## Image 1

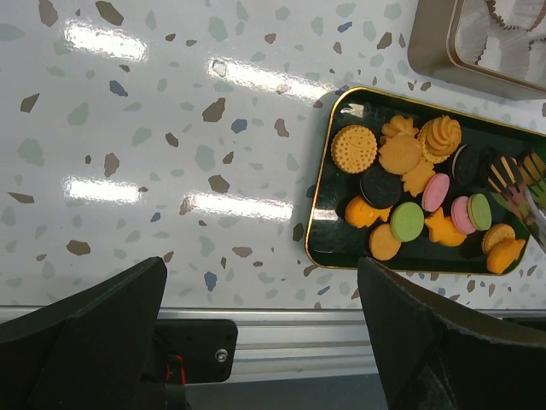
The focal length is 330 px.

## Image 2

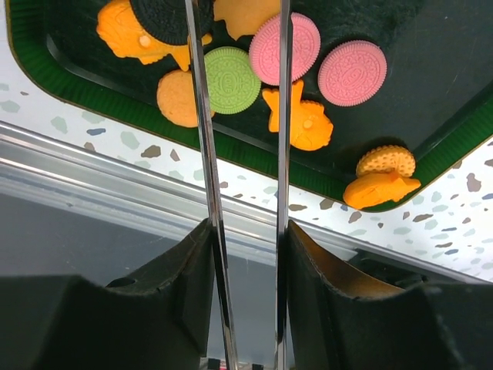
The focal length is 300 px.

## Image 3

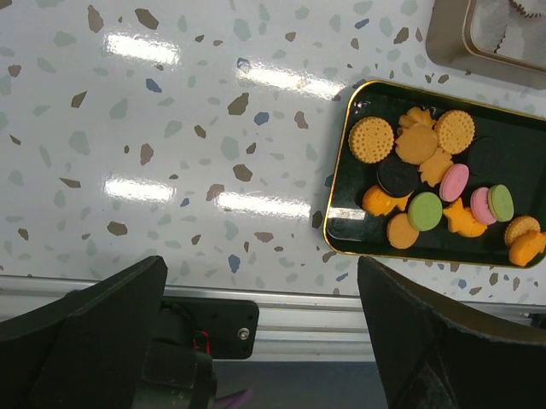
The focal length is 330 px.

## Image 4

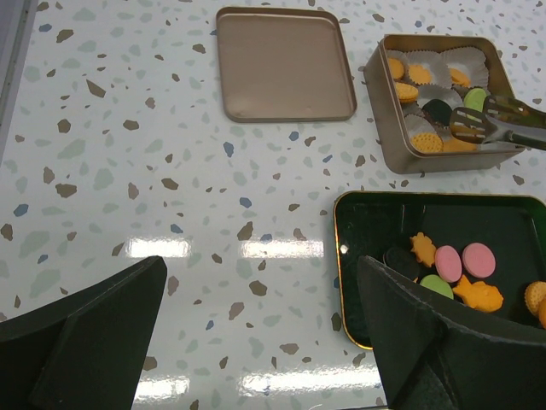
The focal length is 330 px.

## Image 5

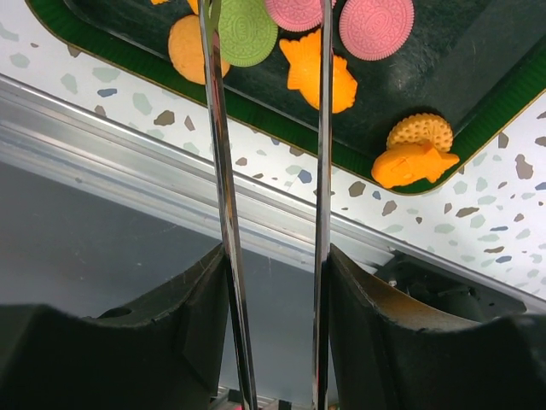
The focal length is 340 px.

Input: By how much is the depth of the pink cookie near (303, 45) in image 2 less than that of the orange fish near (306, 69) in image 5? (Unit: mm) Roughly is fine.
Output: 39 mm
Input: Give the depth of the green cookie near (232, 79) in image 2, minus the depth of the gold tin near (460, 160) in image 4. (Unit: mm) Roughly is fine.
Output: -236 mm
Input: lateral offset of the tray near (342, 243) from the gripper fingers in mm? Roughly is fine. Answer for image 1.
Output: right by 80 mm
